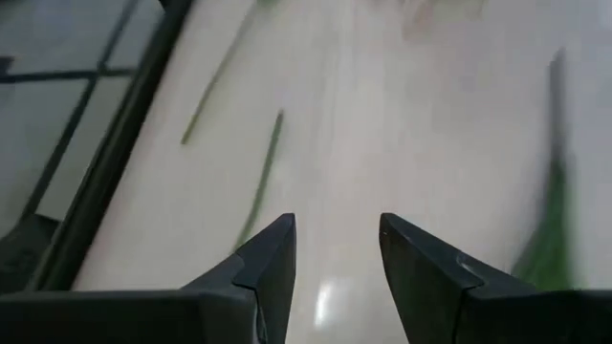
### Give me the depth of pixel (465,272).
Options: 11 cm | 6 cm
6 cm

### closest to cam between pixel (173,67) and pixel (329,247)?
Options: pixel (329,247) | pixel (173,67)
pixel (329,247)

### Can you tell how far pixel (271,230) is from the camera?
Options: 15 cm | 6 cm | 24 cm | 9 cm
9 cm

